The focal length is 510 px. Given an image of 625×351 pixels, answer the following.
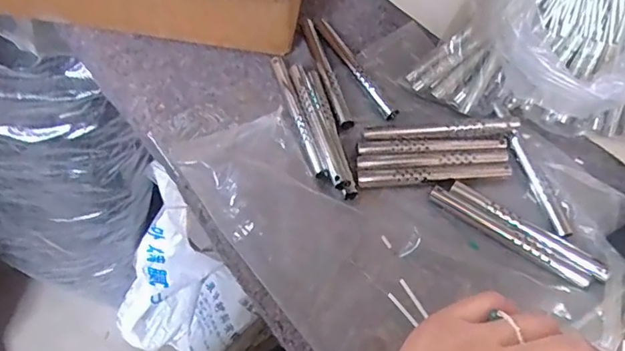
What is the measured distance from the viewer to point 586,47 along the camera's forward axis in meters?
0.37

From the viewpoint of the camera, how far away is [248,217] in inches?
12.62

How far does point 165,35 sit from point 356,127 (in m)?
0.18

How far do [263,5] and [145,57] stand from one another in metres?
0.11

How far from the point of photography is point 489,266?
33.1cm

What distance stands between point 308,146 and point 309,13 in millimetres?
144

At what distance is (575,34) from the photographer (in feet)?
1.22

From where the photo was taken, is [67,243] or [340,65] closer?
[340,65]

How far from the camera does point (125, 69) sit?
15.54 inches

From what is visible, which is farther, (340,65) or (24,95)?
(24,95)

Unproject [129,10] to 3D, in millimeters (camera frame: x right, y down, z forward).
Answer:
(-140, -127, 391)

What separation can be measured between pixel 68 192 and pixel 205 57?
375mm

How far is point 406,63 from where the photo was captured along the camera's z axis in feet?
1.36

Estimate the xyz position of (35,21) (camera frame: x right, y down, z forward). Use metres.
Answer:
(-0.234, -0.130, 0.429)

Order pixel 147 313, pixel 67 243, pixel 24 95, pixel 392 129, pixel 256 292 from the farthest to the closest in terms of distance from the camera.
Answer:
1. pixel 147 313
2. pixel 67 243
3. pixel 24 95
4. pixel 392 129
5. pixel 256 292

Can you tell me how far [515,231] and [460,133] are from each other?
0.08 metres

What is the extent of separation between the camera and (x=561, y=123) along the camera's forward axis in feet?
1.28

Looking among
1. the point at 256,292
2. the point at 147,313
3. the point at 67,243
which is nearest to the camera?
the point at 256,292

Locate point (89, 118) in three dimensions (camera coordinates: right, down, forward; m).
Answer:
(-0.261, -0.067, 0.596)

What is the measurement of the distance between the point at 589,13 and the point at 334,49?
0.19m

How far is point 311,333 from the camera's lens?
11.79 inches

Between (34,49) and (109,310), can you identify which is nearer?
(34,49)

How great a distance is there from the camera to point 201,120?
378 mm
